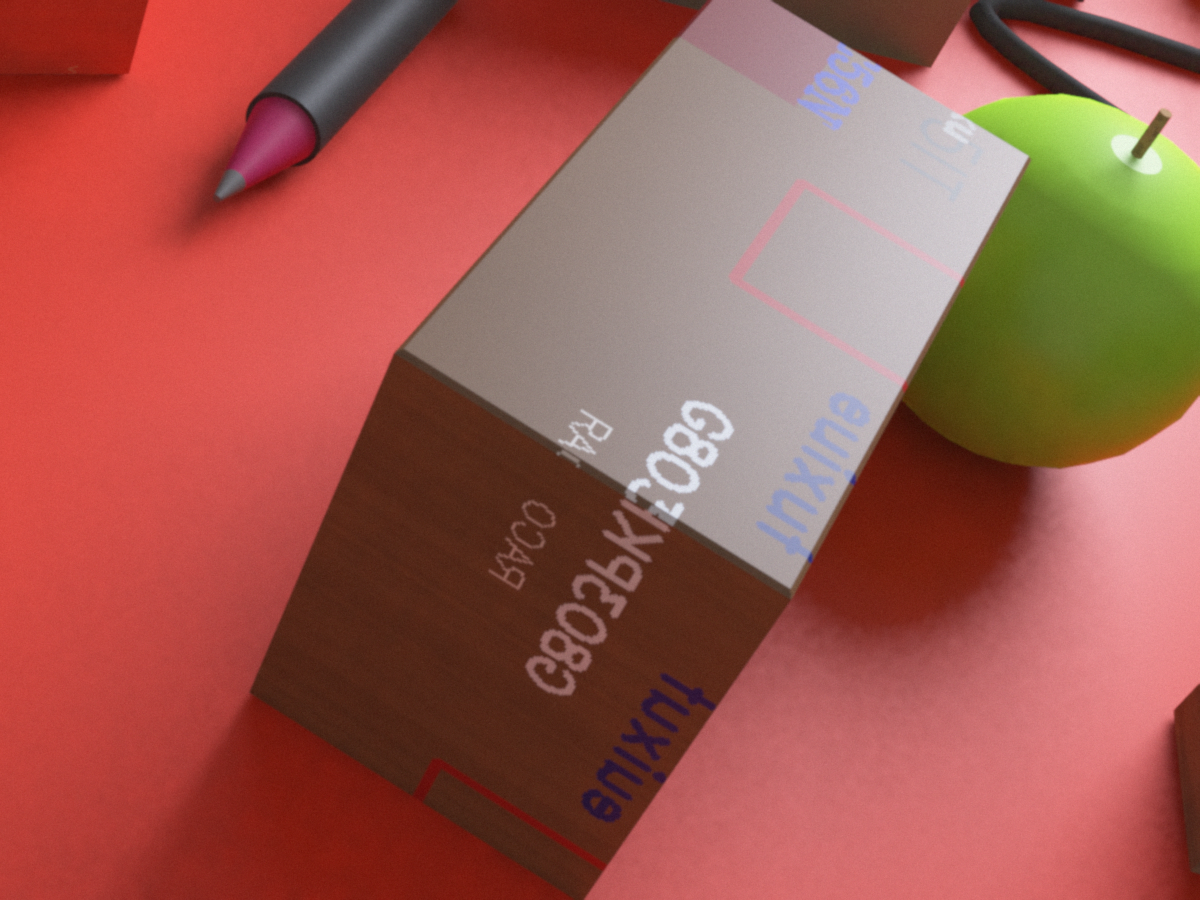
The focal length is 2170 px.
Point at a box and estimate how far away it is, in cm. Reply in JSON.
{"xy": [632, 435], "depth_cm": 28.1}
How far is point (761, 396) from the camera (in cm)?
29.5
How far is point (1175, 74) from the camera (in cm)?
56.1
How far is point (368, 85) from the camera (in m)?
0.419
